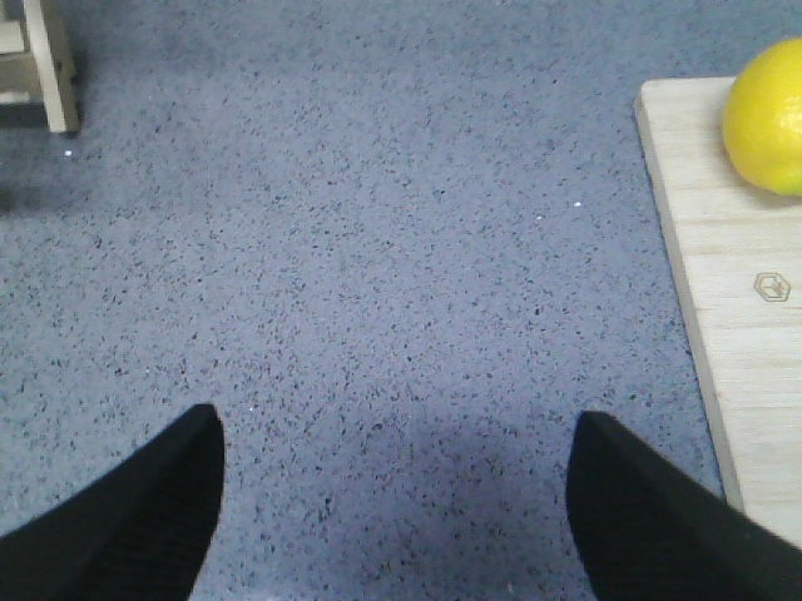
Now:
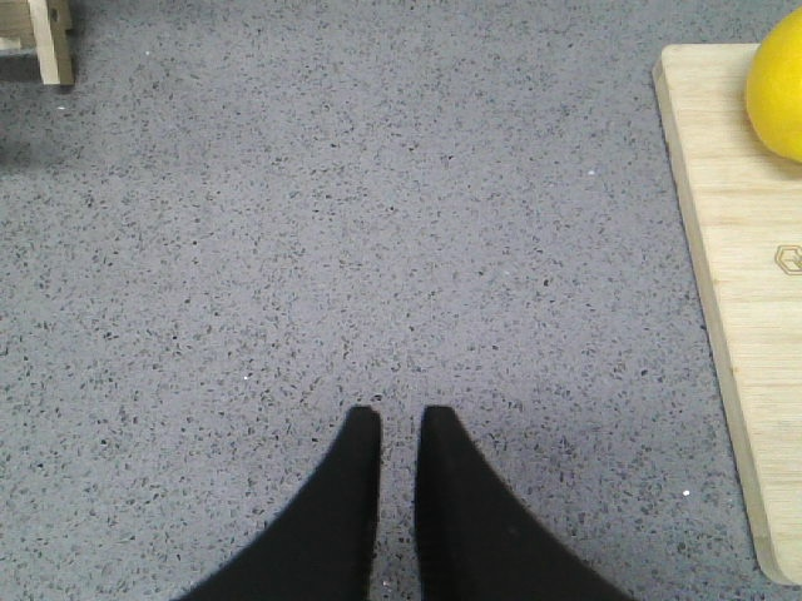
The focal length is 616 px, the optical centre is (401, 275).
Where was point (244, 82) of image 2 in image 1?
[243, 123]
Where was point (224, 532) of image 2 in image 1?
[234, 557]
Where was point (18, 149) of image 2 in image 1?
[28, 193]
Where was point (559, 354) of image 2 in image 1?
[551, 381]
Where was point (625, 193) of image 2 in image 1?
[611, 223]
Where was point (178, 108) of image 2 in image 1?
[181, 150]
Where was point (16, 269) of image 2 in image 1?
[30, 309]
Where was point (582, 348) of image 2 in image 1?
[573, 375]
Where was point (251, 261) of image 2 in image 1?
[254, 296]
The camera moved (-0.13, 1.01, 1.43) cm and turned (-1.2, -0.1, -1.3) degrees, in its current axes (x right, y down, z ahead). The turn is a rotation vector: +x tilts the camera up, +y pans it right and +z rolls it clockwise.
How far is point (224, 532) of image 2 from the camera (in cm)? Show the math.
Match in image 1: (234, 557)
Lens distortion: small
Corrected for the turn = (234, 557) rotated by (1.2, 0.1, 1.3) degrees = (231, 538)
Shift in x = 231 - 224 = 7 px, too small to triangulate
Depth ~ 26.8 cm
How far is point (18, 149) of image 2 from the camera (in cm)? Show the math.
Match in image 1: (28, 193)
Lens distortion: small
Corrected for the turn = (28, 193) rotated by (1.2, 0.1, 1.3) degrees = (30, 171)
Shift in y = 171 - 149 = 22 px
Pixels from centre = 171 - 275 = -104 px
Depth = (focal length * move down - pixels from centre * move ahead) / shift = (616 * 1.01 - (-104) * 1.43) / 22 = (622.16 - (-148.72)) / 22 = 770.88 / 22 = 35.0 cm
